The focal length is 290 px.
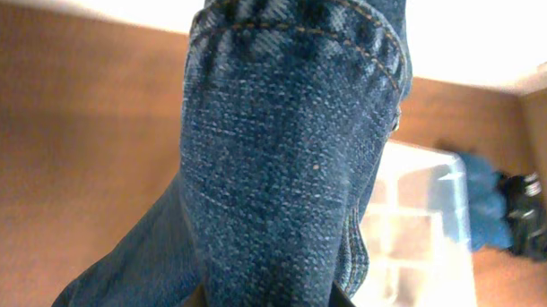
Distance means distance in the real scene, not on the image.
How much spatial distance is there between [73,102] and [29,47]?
84 millimetres

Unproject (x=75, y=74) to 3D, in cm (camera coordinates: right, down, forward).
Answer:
(-26.3, -10.5, 38.2)

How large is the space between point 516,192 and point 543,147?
351mm

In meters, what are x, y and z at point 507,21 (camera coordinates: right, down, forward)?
(0.429, -0.243, 0.534)

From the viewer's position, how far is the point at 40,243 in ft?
1.09

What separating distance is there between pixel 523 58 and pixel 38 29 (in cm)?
95.8

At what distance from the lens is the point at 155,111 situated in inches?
16.46

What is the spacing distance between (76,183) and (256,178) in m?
0.39

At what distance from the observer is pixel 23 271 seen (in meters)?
0.32

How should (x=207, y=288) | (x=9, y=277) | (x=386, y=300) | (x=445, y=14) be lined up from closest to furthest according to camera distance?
1. (x=207, y=288)
2. (x=9, y=277)
3. (x=445, y=14)
4. (x=386, y=300)

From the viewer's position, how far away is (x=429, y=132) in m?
0.68

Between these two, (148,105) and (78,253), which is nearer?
(78,253)

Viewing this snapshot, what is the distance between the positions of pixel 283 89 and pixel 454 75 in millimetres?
858

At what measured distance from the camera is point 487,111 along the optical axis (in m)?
0.81

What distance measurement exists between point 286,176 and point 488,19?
646 mm

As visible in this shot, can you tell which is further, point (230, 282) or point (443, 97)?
point (443, 97)

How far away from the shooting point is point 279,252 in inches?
2.47

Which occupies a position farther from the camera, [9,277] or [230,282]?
[9,277]

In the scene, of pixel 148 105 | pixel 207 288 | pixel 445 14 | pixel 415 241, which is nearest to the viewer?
pixel 207 288

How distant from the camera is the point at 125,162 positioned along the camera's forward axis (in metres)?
0.39

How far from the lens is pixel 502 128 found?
0.83 m

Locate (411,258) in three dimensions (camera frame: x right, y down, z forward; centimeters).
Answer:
(27.7, 21.2, 58.4)

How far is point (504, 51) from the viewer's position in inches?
25.55
